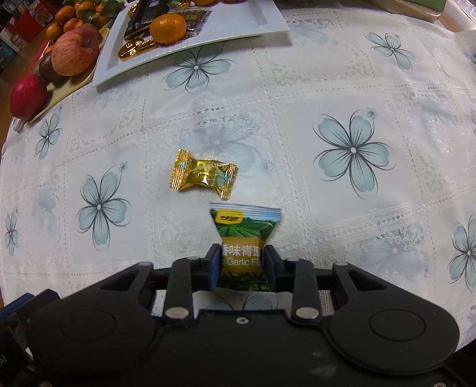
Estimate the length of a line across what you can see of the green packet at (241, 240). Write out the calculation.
Real span ≈ 5.8 cm
Edge pixels: (236, 289), (246, 205)
Apparent span = √((246 − 236)² + (289 − 205)²) = 85 px
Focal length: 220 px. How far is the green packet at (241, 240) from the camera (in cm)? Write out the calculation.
Depth = focal length × real span ÷ apparent span = 220 × 5.8 ÷ 85 = 15.0 cm
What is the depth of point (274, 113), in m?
0.193
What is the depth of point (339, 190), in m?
0.173
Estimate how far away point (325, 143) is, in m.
0.182
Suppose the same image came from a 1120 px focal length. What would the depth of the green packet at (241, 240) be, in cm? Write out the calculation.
Depth = focal length × real span ÷ apparent span = 1120 × 5.8 ÷ 85 = 76.4 cm
